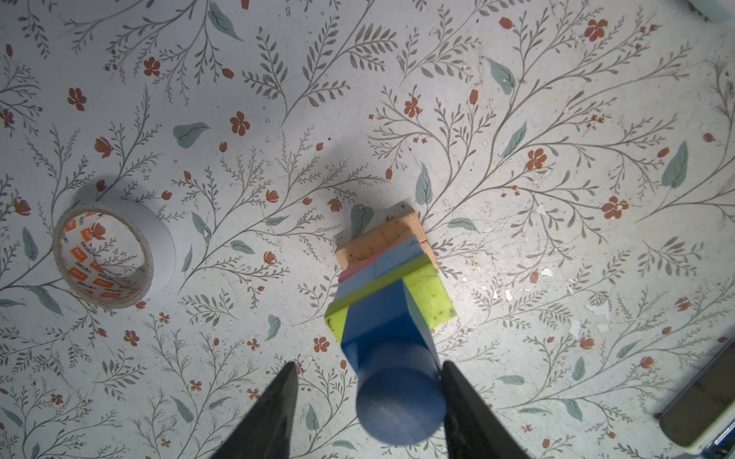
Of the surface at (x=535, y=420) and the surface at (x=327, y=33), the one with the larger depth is the surface at (x=535, y=420).
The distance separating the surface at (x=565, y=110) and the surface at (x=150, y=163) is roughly 347 millimetres.
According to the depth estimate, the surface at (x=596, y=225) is 214 millimetres from the camera.
